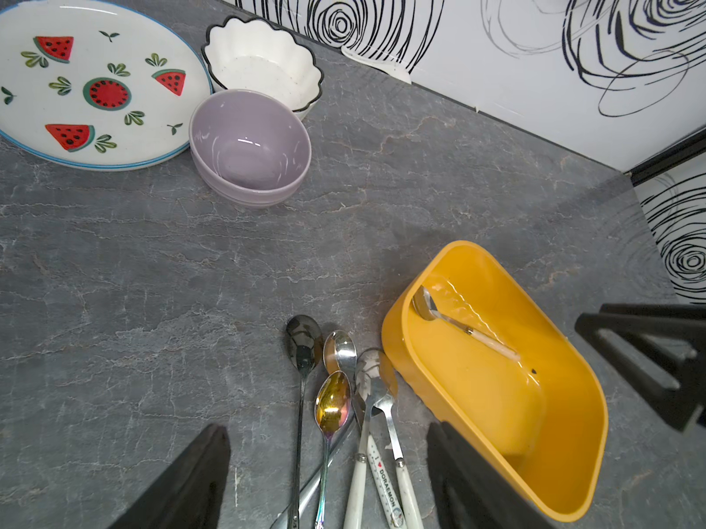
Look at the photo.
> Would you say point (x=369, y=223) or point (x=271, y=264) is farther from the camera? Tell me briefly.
It's point (x=369, y=223).
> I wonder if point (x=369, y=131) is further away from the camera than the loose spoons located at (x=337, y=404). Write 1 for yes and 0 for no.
1
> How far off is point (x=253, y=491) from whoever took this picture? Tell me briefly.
The camera is 9.3 in from point (x=253, y=491).
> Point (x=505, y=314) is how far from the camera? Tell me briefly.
About 14.9 in from the camera.
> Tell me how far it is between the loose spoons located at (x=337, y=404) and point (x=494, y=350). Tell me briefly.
Around 8.8 in.
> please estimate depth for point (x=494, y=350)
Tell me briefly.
Close to 15.2 in.
